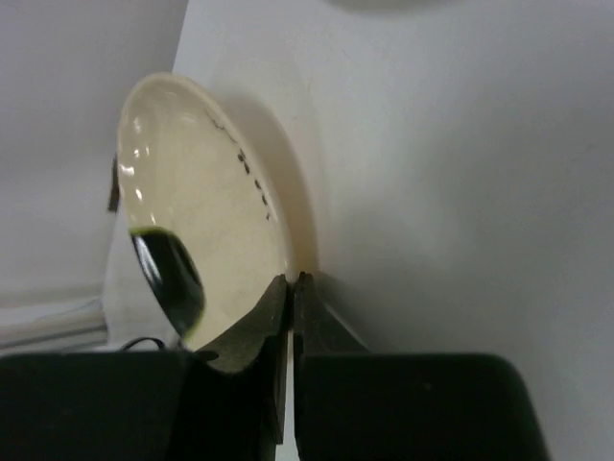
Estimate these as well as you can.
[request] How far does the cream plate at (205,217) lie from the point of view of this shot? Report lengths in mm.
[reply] 197
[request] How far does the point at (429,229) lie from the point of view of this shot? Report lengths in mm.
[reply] 107
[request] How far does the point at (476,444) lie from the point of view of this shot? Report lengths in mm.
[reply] 29
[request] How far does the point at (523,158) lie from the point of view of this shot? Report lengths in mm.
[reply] 86
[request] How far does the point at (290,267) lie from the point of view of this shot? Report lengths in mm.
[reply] 142
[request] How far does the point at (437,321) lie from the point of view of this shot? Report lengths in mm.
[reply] 107
